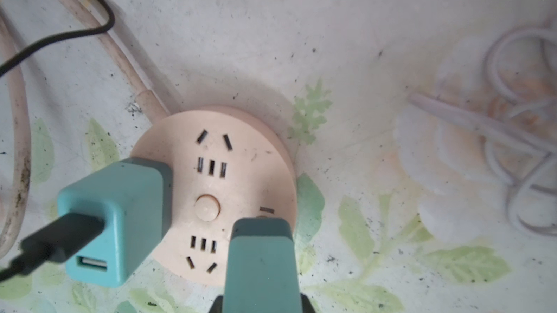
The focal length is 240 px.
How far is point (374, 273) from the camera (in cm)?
16.6
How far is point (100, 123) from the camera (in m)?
0.156
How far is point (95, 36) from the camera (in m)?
0.138
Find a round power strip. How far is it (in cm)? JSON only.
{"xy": [227, 157], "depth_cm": 12.2}
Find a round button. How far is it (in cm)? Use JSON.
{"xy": [208, 208], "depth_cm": 12.9}
